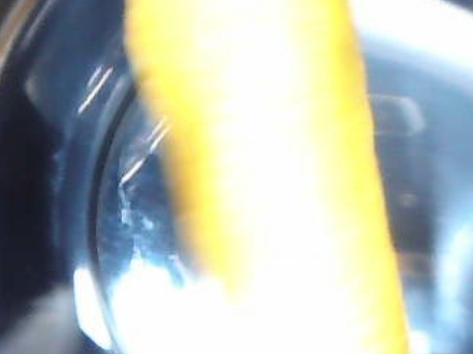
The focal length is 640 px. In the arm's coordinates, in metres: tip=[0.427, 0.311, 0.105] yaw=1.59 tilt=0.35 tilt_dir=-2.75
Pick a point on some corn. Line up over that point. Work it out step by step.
Corn: pixel (271, 209)
Where the gripper would land: (294, 332)
Gap right in the image ~ -0.004 m
Gap up in the image ~ 0.025 m
Image right, in the arm's axes = (cos(yaw), sin(yaw)) = (cos(1.59), sin(1.59)) = (-0.019, 1.000)
Image up, in the arm's axes = (-sin(yaw), cos(yaw)) = (-1.000, -0.019)
Move = gap right * image right + gap up * image up = -0.004 * (-0.019, 1.000) + 0.025 * (-1.000, -0.019) = (-0.025, -0.004) m
New position = tip + move = (0.427, 0.311) + (-0.025, -0.004) = (0.402, 0.307) m
Length of the move = sqrt((-0.025)**2 + (-0.004)**2) = 0.025 m
Lined up already (within 0.02 m)? 0.025 >= 0.02, so no
